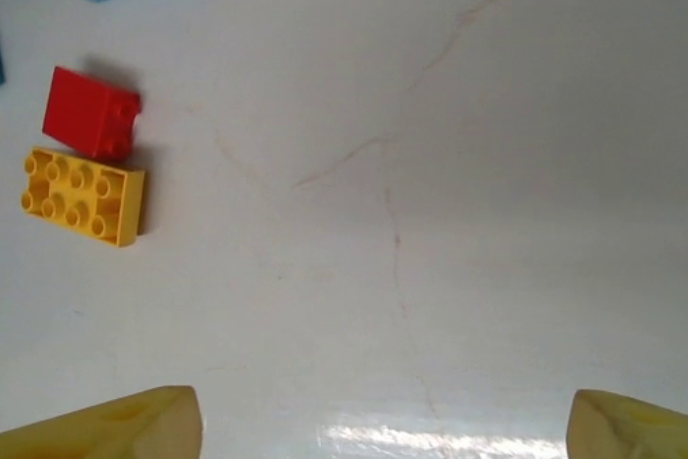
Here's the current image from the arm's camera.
Prompt: What's the sideways correction so the jaws line up with the yellow lego at column 89, row 196? Roughly is fine. Use a full sentence.
Response: The side offset from the fingertips to the yellow lego at column 89, row 196 works out to 125mm left.

Prompt: I need to know whether the red lego at column 91, row 113 is less than 160mm from the hand's fingertips. True or false?
Response: False.

Prompt: How far is the yellow lego at column 89, row 196 in front of your fingers, counting only the direction they point? Roughly is fine. Use a full sentence.
Response: Along where the gripper points, the separation between its tips and the yellow lego at column 89, row 196 is 136mm.

